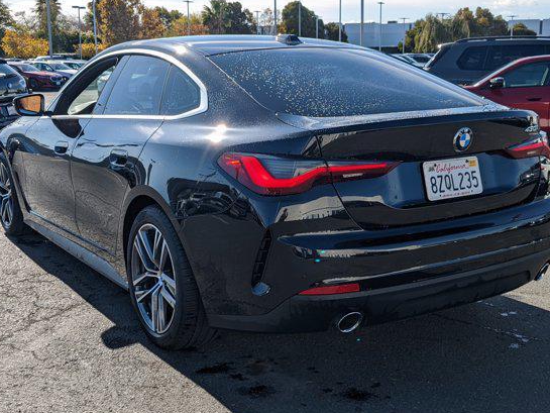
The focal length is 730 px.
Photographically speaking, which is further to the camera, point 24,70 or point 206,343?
point 24,70

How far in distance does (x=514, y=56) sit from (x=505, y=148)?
1116 centimetres

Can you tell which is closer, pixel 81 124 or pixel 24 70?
pixel 81 124

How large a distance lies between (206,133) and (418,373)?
1473 millimetres

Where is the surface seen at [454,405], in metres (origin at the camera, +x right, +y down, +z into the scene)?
(0.75, 0.83, 3.05)

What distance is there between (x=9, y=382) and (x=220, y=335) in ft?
3.37

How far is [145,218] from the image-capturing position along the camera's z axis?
359cm

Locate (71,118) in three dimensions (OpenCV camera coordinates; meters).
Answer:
(-1.28, -0.55, 4.58)

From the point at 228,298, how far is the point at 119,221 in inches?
41.1

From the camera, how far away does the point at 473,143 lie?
10.4 feet

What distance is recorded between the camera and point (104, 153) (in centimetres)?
399

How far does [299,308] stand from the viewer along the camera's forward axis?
2.93m

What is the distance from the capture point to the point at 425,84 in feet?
12.7

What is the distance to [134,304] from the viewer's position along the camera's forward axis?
153 inches

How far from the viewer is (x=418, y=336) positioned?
150 inches

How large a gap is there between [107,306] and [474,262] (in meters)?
2.27

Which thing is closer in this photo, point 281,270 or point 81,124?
point 281,270

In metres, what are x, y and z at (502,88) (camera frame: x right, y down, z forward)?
(3.51, -1.83, 11.25)

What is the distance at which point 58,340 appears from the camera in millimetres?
3834

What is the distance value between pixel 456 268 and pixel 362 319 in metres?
0.47

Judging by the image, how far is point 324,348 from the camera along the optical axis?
3.71m

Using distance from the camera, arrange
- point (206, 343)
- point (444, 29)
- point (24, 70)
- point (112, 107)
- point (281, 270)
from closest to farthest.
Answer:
point (281, 270) < point (206, 343) < point (112, 107) < point (24, 70) < point (444, 29)

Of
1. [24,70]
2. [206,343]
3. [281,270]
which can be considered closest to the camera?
[281,270]
